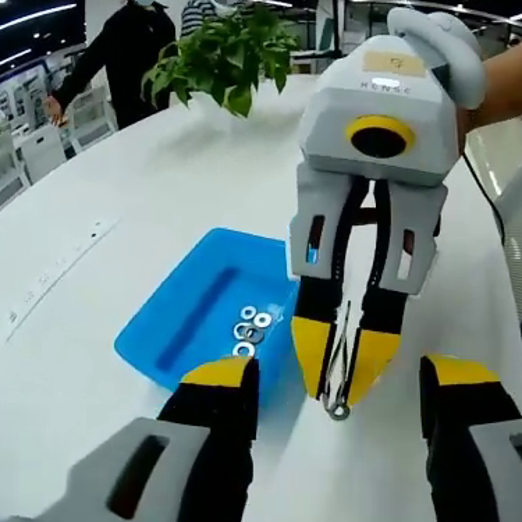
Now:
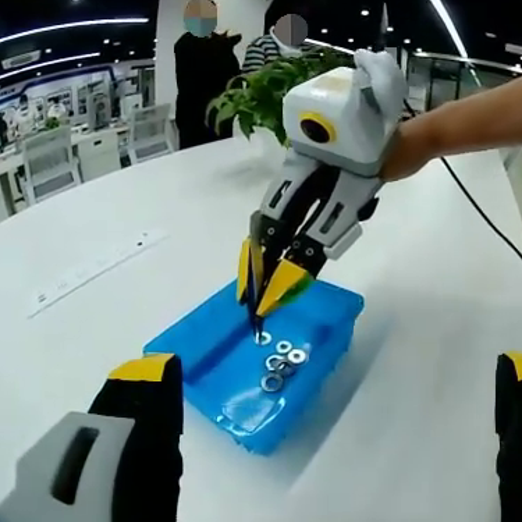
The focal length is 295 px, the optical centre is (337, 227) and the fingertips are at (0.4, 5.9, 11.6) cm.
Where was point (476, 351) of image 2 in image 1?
[441, 296]
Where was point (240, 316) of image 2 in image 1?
[203, 286]
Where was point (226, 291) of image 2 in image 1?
[184, 264]
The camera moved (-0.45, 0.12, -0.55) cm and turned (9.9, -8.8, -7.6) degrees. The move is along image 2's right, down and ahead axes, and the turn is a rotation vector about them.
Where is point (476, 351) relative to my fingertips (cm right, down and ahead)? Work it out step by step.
In image 1: (441, 296)
Lens distortion: too large to triangulate
Depth ≈ 26.4 cm
Right of the camera ≈ 14.5 cm
Down from the camera ≈ 13.0 cm
From the fingertips = (right, down, depth) - fingertips = (14.5, 13.0, 26.4) - (0.4, 5.9, 11.6) = (14.1, 7.1, 14.8) cm
Is that point where the fingertips would close? no
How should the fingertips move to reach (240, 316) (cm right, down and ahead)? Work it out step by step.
In image 1: (203, 286)
Lens distortion: too large to triangulate
Depth ≈ 28.2 cm
Right of the camera ≈ -10.1 cm
Down from the camera ≈ 9.2 cm
From the fingertips = (right, down, depth) - fingertips = (-10.1, 9.2, 28.2) - (0.4, 5.9, 11.6) = (-10.5, 3.3, 16.6) cm
Is that point where the fingertips would close? no
